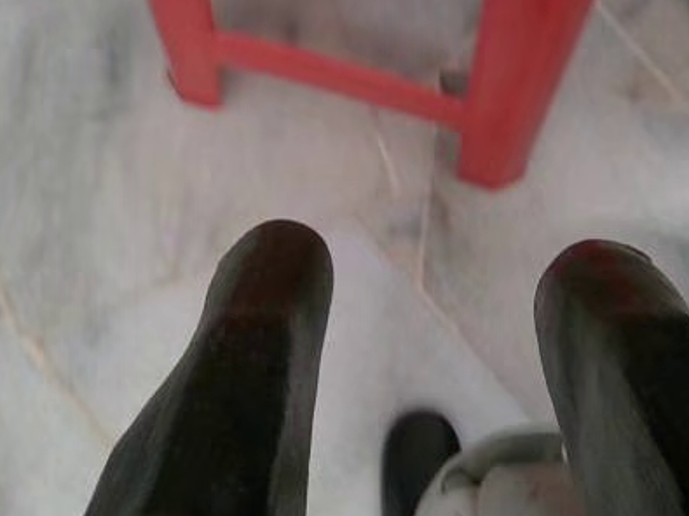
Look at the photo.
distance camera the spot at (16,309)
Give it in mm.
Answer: 653 mm
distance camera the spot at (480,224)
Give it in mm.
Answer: 652 mm
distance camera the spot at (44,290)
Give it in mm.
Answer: 655 mm
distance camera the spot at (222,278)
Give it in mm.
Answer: 93 mm
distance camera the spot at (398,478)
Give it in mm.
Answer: 588 mm
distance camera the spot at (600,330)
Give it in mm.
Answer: 80 mm
